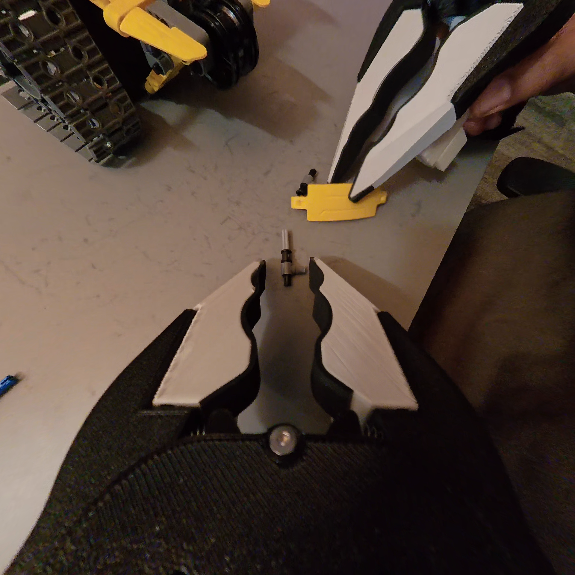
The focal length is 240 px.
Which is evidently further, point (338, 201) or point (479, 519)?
point (338, 201)

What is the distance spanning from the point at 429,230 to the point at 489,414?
12.4cm

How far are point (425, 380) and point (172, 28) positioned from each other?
0.568ft

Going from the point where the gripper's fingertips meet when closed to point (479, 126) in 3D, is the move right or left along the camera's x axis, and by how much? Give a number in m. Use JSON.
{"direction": "right", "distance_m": 0.140}

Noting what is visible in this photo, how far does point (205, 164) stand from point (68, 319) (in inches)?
5.16

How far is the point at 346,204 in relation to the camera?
17.0 centimetres

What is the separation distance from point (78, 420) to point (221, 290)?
4.15 inches

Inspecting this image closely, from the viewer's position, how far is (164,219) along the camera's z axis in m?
0.160

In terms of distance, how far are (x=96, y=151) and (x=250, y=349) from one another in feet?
0.532

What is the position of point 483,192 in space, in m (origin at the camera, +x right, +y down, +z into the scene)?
(0.940, -0.455, 1.155)

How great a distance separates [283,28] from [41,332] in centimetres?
30.8

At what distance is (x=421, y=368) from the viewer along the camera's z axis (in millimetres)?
72

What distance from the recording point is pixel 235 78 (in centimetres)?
12.5

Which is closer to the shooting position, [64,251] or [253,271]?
[253,271]

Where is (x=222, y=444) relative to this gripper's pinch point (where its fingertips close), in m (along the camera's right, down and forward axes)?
(-0.014, 0.048, -0.102)

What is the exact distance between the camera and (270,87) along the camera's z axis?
20.1 centimetres

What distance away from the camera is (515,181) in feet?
1.073

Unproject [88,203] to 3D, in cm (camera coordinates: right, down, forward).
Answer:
(-12.9, -5.4, 15.6)

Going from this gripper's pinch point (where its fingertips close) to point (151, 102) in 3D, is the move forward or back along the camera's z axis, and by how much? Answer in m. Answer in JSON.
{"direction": "forward", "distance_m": 0.030}

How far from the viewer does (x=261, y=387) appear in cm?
14.0

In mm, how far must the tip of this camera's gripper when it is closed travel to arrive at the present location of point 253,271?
38

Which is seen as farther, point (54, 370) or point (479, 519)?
point (54, 370)

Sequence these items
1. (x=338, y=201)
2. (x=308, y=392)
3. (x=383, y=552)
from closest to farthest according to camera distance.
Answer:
1. (x=383, y=552)
2. (x=308, y=392)
3. (x=338, y=201)

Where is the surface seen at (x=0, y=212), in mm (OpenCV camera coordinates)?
(-176, -46, 147)

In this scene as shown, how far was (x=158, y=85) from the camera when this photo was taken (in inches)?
6.38

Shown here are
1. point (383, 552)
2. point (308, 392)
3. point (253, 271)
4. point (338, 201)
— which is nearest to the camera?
point (383, 552)

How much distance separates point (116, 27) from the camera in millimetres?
107
